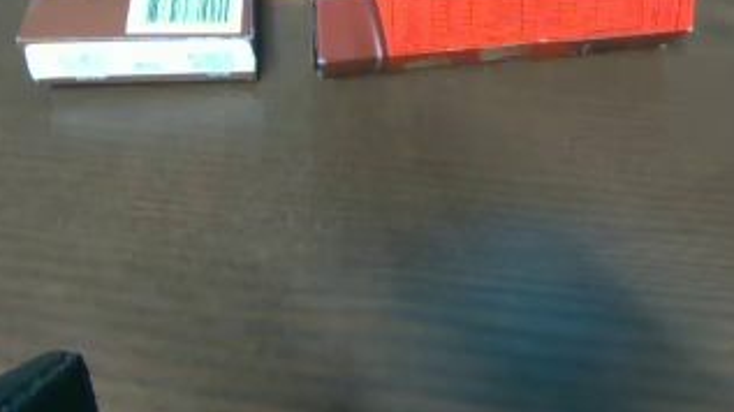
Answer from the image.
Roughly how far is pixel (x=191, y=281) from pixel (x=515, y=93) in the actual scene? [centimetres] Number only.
13.2
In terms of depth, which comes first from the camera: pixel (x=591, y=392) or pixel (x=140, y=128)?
pixel (x=591, y=392)
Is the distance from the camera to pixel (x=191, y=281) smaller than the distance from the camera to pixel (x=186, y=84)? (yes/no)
yes
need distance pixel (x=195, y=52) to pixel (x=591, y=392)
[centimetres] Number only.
16.8
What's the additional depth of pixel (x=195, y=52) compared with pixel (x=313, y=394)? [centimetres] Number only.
4.3
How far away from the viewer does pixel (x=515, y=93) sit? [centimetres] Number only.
27.6
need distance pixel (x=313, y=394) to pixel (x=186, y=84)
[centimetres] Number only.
12.5
